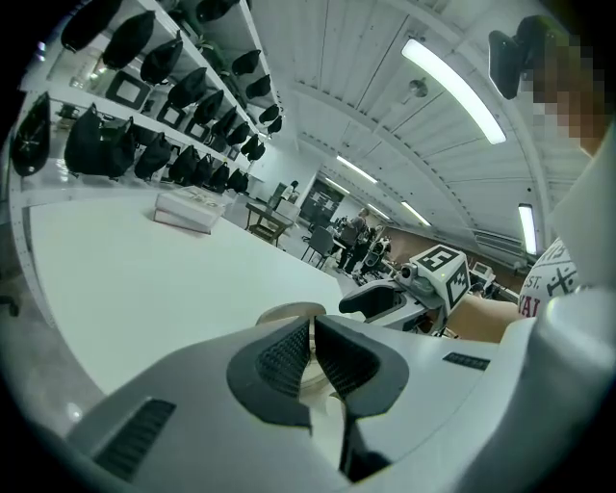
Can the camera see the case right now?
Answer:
Yes
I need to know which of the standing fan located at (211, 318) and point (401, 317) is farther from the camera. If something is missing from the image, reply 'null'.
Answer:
null
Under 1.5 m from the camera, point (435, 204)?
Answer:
No
